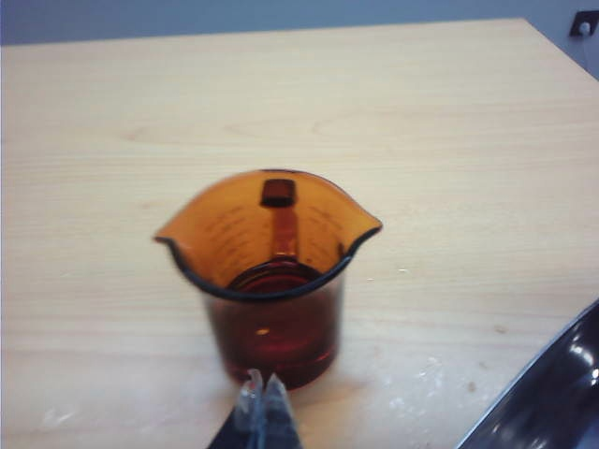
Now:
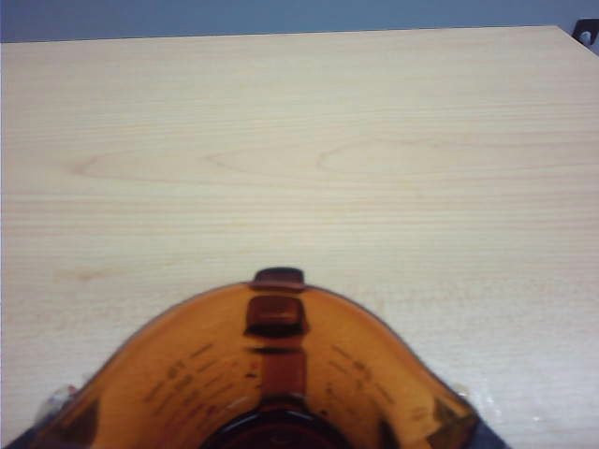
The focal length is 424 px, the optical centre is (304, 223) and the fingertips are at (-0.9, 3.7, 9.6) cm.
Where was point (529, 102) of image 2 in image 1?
[487, 81]
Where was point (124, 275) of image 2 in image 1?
[172, 204]
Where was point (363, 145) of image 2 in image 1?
[350, 116]
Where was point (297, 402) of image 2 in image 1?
[292, 259]
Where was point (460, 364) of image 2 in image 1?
[404, 251]
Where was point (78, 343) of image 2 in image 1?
[145, 243]
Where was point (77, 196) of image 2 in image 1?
[131, 155]
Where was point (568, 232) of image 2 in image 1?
[500, 172]
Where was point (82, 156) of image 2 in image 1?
[132, 127]
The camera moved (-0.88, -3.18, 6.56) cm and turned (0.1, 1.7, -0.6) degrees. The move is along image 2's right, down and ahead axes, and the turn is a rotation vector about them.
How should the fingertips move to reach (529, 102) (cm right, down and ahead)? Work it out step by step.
Match in image 1: (487, 81)
Lens distortion: small
With the camera's turn undone = (487, 81) rotated by (-0.1, -1.7, 0.6) degrees = (474, 85)
Parallax in x = 474 - 529 = -55 px
Pixels from centre = 474 - 304 = 170 px
Depth = (focal length * move right - pixels from centre * move ahead) / parallax = (424 * (-0.88) - 170 * 6.56) / (-55) = (-373.12 - 1115.2) / (-55) = -1488.32 / (-55) = 27.1 cm
Right of the camera ~ 14.2 cm
Down from the camera ~ -7.6 cm
Offset = (right, down, depth) - fingertips = (14.2, -7.6, 27.1) - (-0.9, 3.7, 9.6) = (15.1, -11.3, 17.5) cm
Is that point where the fingertips would close? no
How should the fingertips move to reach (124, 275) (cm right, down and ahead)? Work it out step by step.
Match in image 1: (172, 204)
Lens distortion: small
With the camera's turn undone = (172, 204) rotated by (-0.1, -1.7, 0.6) degrees = (158, 203)
Parallax in y = 203 - 275 = -72 px
Pixels from centre = 203 - 223 = -20 px
Depth = (focal length * move down - pixels from centre * move ahead) / parallax = (424 * (-3.18) - (-20) * 6.56) / (-72) = (-1348.32 - (-131.2)) / (-72) = -1217.12 / (-72) = 16.9 cm
Right of the camera = (x - centre x) * depth / focal length = (124 - 304) * 16.9 / 424 = -7.2 cm
Down from the camera = (y - centre y) * depth / focal length = (275 - 223) * 16.9 / 424 = 2.1 cm
Offset = (right, down, depth) - fingertips = (-7.2, 2.1, 16.9) - (-0.9, 3.7, 9.6) = (-6.3, -1.6, 7.3) cm
Is that point where the fingertips would close? no
